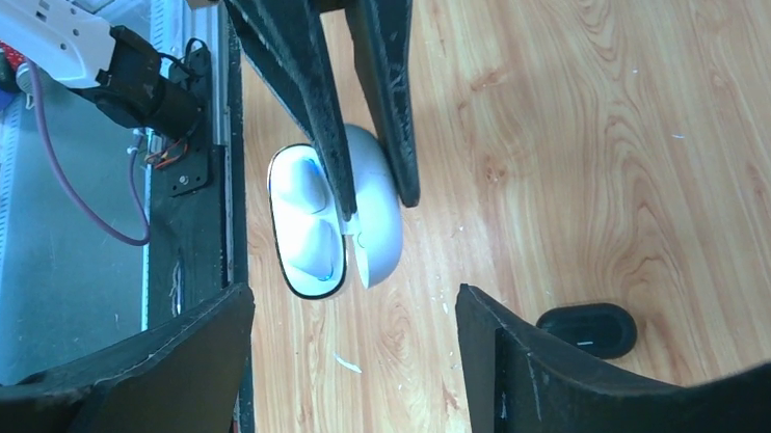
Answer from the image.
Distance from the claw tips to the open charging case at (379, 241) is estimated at 3 cm.
